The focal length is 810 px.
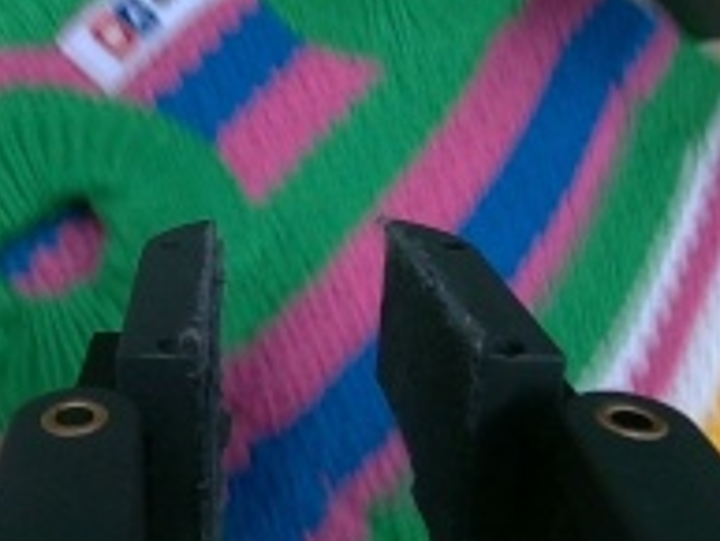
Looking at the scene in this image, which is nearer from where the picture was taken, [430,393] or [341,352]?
[430,393]

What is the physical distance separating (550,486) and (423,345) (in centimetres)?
2.0

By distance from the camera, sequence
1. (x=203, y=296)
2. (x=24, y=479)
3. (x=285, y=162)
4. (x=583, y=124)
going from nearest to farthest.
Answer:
1. (x=24, y=479)
2. (x=203, y=296)
3. (x=285, y=162)
4. (x=583, y=124)

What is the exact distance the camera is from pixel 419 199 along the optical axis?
0.511 feet

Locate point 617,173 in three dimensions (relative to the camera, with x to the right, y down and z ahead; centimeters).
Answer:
(5.0, -2.0, 17.0)

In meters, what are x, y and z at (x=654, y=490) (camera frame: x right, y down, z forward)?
(0.022, 0.016, 0.066)

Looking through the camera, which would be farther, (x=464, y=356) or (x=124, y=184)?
(x=124, y=184)

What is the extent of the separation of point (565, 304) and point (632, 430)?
8.2 cm

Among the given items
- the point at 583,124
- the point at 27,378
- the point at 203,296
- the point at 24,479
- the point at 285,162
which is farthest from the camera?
the point at 583,124

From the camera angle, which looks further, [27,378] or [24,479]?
[27,378]

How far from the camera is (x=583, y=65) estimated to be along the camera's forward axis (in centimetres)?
17.9

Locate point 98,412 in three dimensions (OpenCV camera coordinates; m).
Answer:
(-0.023, 0.012, 0.068)

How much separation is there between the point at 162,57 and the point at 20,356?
64mm

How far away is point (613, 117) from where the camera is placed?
0.576 feet

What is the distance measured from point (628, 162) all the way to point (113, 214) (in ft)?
0.337

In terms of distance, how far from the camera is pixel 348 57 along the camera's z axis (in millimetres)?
163

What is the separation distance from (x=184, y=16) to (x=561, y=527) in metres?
0.120

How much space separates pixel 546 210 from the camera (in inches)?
6.39

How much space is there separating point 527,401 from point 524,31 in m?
0.120

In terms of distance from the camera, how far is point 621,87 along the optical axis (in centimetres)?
17.9

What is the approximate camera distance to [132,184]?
0.454 ft

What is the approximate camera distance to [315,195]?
149 mm

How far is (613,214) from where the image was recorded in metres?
0.166
